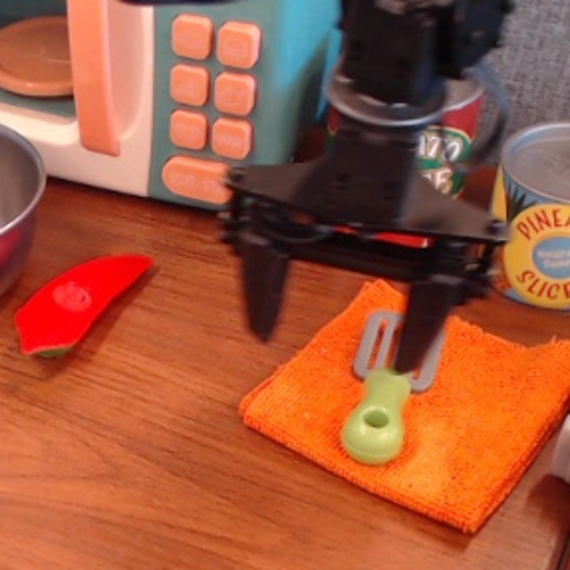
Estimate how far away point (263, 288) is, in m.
0.457
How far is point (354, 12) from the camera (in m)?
0.378
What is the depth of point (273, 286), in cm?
45.5
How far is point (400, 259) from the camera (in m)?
0.439
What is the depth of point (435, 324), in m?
0.442
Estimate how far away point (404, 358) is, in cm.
46.0
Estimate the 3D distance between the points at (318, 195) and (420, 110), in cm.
5.4
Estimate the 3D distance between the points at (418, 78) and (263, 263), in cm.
9.3
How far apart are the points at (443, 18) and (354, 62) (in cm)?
3.1
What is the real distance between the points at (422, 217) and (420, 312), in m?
0.035
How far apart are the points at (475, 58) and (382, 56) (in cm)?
3.2
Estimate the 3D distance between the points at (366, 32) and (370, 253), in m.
0.086
